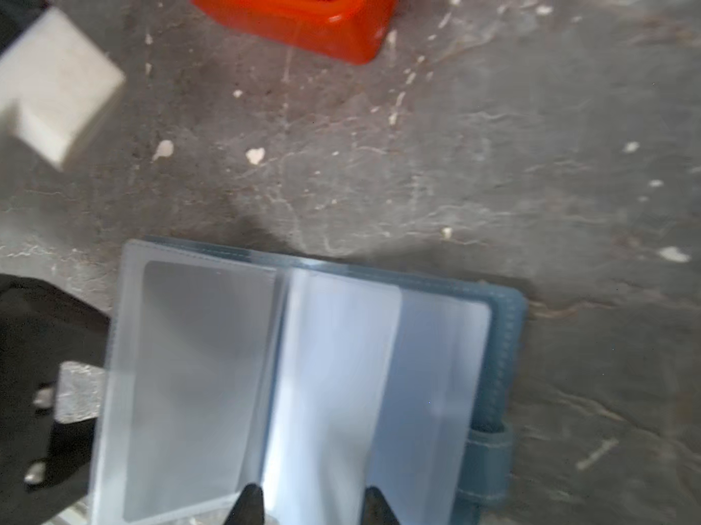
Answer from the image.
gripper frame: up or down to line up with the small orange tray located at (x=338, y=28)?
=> up
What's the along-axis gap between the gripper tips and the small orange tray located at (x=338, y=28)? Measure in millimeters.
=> 63
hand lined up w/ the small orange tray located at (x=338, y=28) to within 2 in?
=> no
